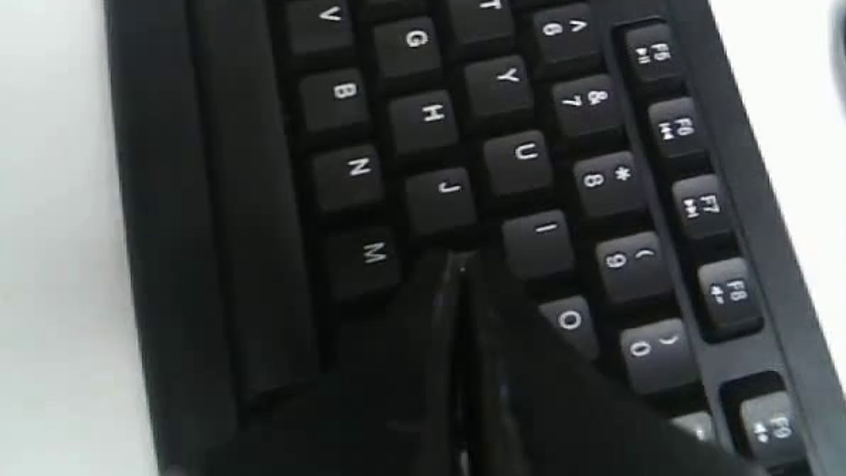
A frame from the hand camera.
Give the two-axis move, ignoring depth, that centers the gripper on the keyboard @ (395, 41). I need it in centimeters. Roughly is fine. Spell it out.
Left: one centimetre and up: four centimetres.

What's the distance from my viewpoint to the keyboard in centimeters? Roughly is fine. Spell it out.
Seventeen centimetres.

